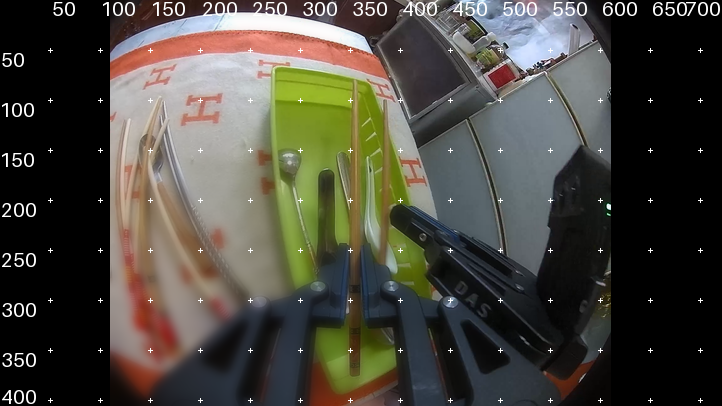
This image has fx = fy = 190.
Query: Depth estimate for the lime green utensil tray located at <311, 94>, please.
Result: Maybe 8 inches.
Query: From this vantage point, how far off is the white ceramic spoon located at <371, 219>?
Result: It's roughly 7 inches from the lens.
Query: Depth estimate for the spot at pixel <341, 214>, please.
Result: About 8 inches from the camera.
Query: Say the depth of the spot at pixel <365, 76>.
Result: I'd estimate 11 inches.
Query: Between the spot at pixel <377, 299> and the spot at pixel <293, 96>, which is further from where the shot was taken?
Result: That would be the spot at pixel <293, 96>.
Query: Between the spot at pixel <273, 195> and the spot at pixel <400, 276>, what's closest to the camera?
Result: The spot at pixel <273, 195> is closest.
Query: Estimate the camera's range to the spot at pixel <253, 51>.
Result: I'd estimate 7 inches.
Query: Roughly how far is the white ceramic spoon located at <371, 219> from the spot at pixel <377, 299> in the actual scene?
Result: Around 5 inches, point to point.
